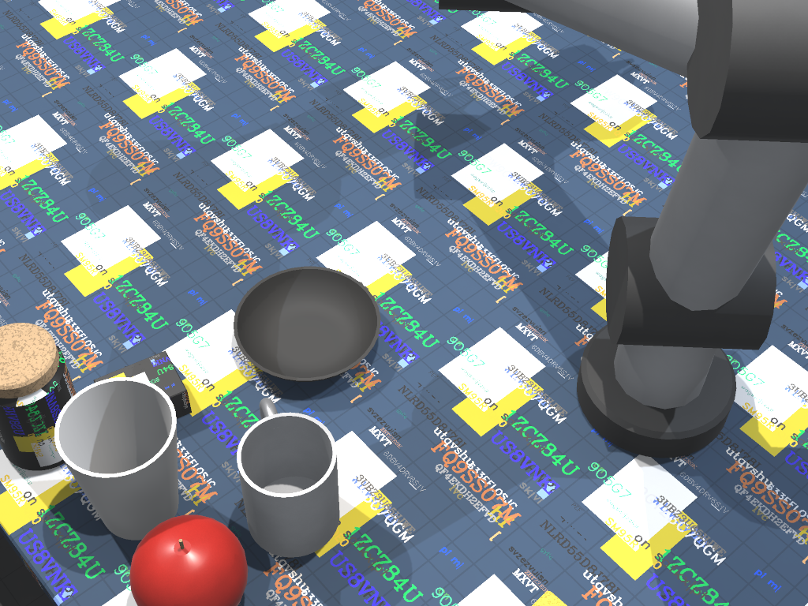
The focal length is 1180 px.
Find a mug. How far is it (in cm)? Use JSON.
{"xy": [289, 468], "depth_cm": 91.9}
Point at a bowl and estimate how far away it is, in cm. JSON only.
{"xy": [307, 323], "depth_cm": 102.7}
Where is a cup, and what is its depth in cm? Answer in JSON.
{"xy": [121, 443], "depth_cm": 89.8}
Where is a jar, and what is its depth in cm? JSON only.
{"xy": [31, 395], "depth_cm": 86.0}
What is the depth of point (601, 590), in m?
0.88
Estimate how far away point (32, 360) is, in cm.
86.0
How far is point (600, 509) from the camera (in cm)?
91.9
